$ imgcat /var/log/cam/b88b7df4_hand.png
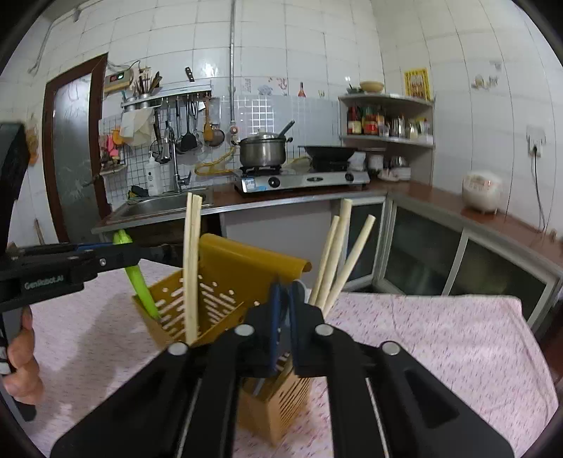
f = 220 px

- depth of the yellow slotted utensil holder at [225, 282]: 190 mm
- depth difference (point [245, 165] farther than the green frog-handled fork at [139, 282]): 914 mm
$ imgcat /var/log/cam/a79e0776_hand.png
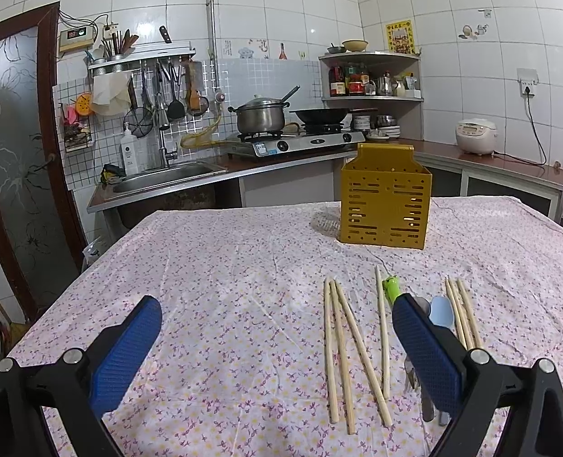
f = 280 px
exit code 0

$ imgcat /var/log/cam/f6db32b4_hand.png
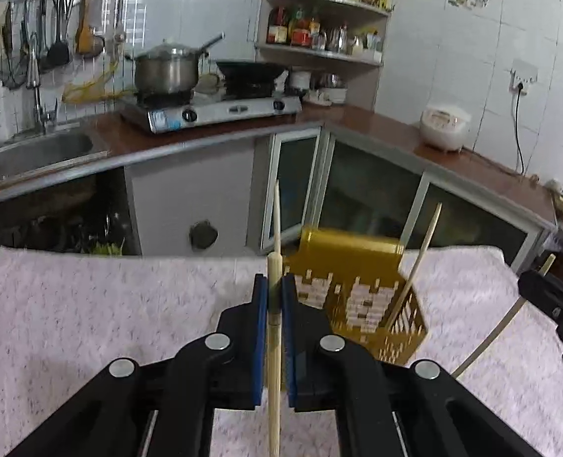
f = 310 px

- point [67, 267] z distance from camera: 398 mm
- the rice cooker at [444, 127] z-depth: 1147 mm
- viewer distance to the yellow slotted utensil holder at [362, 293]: 320 mm
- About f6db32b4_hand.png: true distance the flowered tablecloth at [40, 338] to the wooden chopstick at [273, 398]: 354 mm
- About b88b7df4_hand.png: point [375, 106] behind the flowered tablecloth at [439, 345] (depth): 1145 mm
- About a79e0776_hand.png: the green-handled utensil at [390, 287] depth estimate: 342 mm
